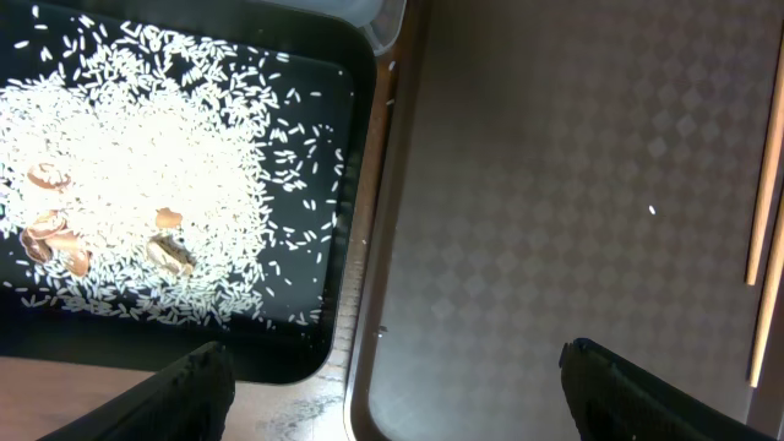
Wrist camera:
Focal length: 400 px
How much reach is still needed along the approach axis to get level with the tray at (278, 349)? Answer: About 4.2 inches.
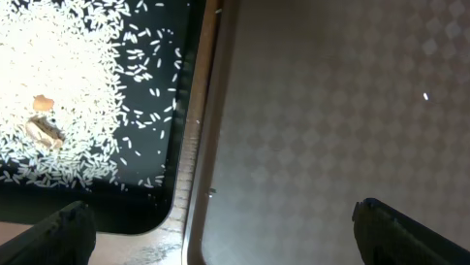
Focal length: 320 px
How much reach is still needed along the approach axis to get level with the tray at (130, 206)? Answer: About 4.2 inches.
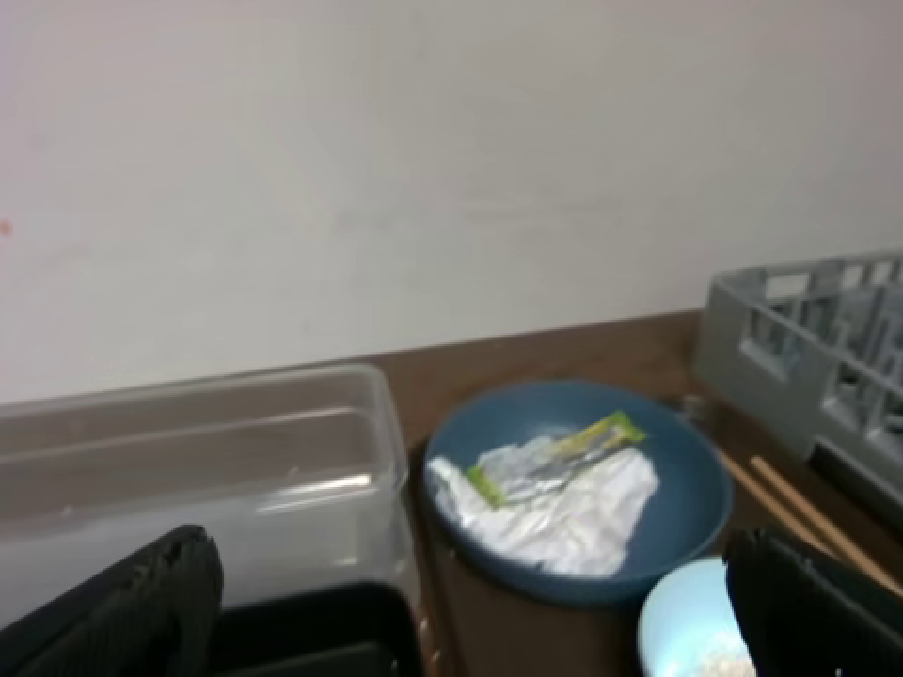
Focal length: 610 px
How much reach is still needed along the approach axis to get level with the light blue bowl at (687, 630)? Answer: About 6.3 inches.
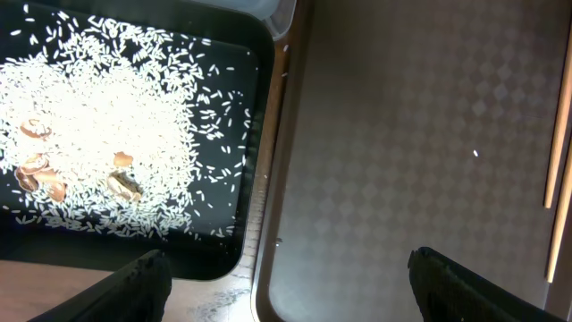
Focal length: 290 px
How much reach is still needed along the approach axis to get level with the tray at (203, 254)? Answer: About 4.2 inches.
